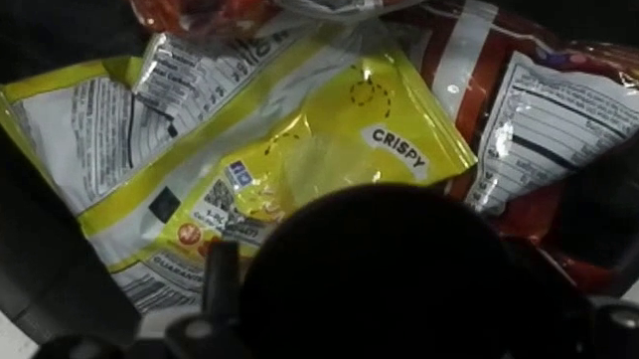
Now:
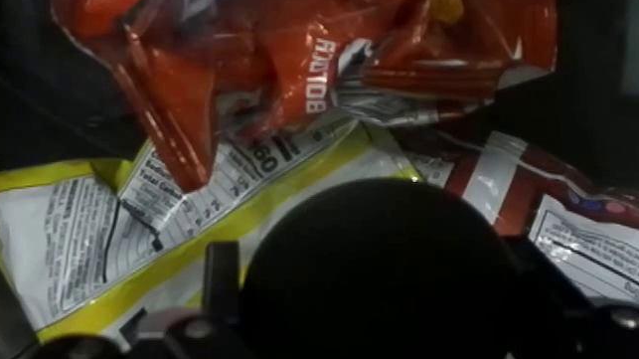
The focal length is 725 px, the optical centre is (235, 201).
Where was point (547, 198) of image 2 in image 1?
[516, 54]
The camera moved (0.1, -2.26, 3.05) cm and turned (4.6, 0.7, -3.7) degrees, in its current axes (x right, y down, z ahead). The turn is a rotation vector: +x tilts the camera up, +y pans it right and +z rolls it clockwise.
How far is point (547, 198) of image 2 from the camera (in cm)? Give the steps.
Match in image 1: (516, 54)
Lens distortion: small
Without the rotation = (516, 54) rotated by (-4.6, -0.7, 3.7) degrees = (509, 132)
Shift in y = 132 − 198 = -66 px
Pixels from centre = 132 − 201 = -69 px
Depth = (focal length × move down − pixels from centre × move ahead) ÷ shift = (725 × (-2.26) − (-69) × 3.05) ÷ (-66) = (-1638.5 − (-210.45)) ÷ (-66) = -1428.05 ÷ (-66) = 21.6 cm
